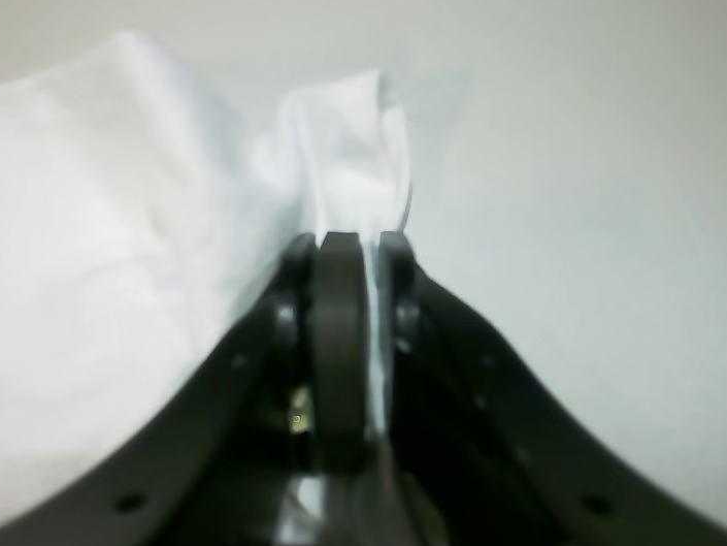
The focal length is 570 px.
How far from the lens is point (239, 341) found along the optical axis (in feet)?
0.30

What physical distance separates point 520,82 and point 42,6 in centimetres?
12.7

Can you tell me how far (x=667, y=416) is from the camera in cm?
11.9

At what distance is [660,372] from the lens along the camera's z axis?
122 millimetres

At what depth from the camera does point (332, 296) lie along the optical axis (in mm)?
96

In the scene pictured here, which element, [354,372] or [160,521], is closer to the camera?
[160,521]

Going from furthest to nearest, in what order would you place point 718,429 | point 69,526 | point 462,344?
point 718,429 > point 462,344 > point 69,526

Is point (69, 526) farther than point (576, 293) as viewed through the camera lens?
No

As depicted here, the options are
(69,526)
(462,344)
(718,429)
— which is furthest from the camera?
(718,429)

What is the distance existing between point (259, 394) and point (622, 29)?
128 millimetres

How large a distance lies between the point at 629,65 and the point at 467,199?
0.05m

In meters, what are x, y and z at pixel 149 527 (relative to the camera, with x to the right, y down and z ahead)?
(-0.021, 0.025, 0.055)

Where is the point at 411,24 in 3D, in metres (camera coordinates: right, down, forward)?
(0.013, -0.064, 0.149)

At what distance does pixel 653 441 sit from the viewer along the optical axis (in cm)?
11.8

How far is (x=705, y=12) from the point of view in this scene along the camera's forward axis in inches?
5.55

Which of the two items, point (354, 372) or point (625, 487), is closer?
point (625, 487)

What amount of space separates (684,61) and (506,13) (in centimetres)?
4.6

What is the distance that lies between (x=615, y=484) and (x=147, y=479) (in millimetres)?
51

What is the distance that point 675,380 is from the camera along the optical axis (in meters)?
0.12

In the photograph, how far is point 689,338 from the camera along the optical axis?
0.12 metres

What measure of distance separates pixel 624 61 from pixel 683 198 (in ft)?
0.12

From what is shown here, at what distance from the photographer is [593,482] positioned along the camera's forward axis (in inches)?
2.30

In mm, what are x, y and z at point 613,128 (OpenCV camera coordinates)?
(61, -35, 137)
